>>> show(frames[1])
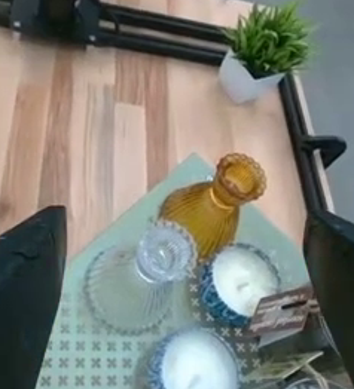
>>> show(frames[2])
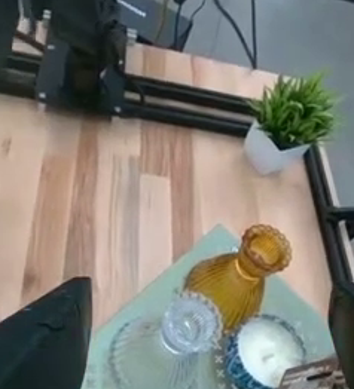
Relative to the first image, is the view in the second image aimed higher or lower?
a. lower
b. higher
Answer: b.
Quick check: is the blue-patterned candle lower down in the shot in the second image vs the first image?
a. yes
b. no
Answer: a.
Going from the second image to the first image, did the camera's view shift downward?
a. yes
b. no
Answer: a.
